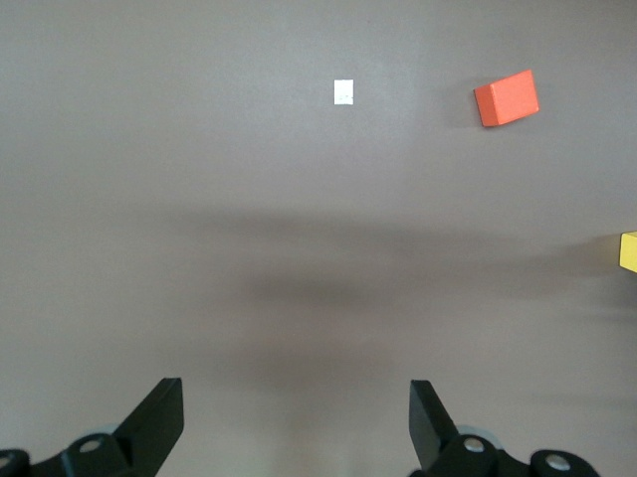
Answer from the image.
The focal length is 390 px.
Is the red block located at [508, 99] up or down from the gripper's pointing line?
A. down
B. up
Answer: B. up
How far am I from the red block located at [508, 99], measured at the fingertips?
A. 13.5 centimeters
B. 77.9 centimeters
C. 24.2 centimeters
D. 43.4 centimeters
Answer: D. 43.4 centimeters
